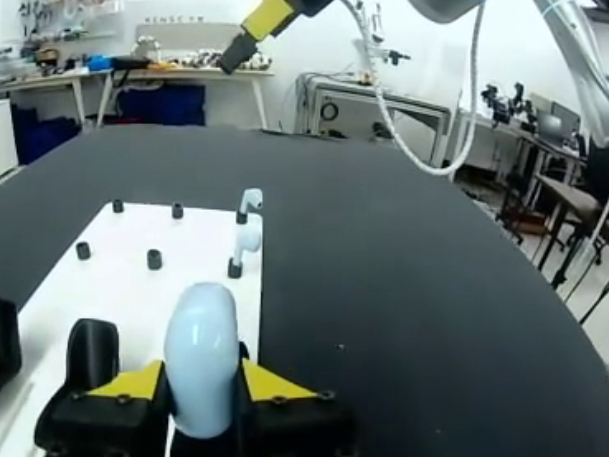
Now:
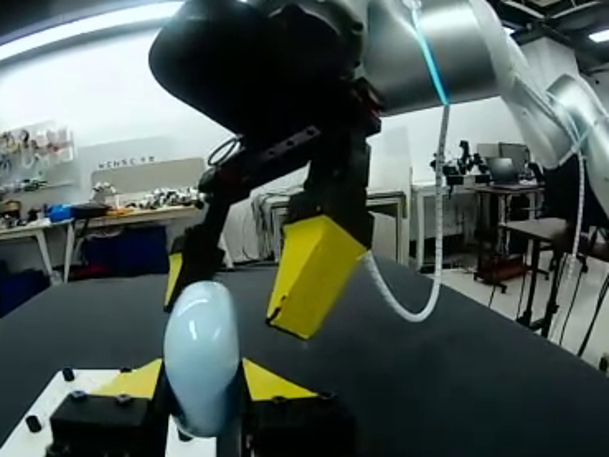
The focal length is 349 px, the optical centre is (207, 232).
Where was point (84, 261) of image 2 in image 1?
[119, 111]
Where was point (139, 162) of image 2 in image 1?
[187, 20]
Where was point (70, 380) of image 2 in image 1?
[119, 214]
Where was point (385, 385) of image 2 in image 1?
[414, 273]
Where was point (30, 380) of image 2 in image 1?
[75, 214]
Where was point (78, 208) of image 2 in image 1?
[118, 59]
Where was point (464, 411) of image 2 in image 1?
[478, 321]
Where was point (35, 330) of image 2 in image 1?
[79, 168]
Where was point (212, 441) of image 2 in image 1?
[258, 285]
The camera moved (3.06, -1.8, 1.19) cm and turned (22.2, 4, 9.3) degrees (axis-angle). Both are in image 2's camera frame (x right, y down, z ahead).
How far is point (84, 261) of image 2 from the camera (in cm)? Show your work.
In image 1: (119, 111)
Lens distortion: too large to triangulate
Depth: about 278.5 cm
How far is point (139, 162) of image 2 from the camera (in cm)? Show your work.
In image 1: (187, 20)
Lens distortion: too large to triangulate
Depth: about 307.4 cm
